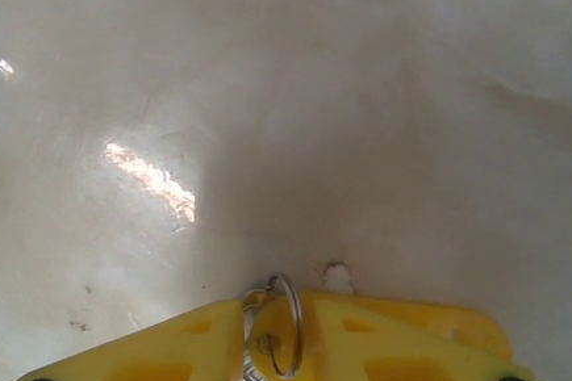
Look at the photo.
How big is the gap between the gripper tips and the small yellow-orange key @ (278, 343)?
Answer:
Around 0.005 m
